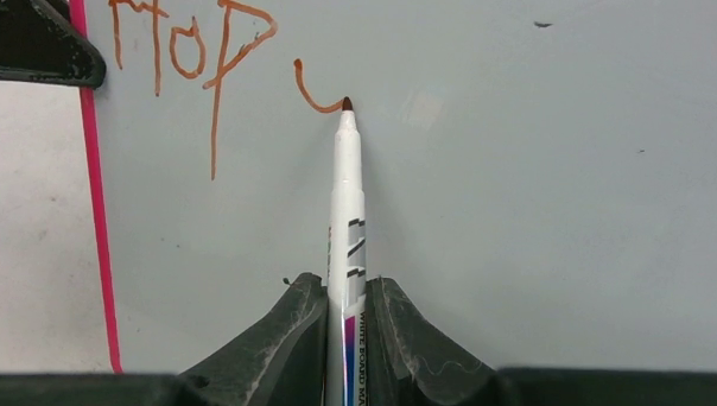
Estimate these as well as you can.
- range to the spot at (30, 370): 0.32m
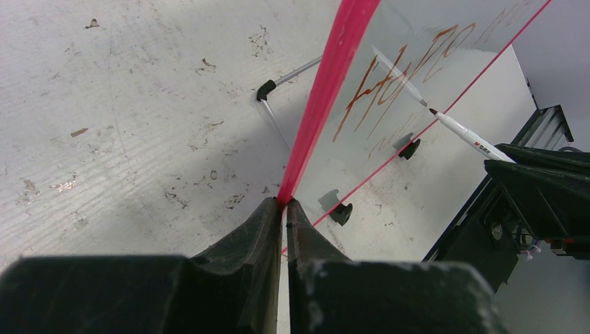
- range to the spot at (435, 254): 0.44m
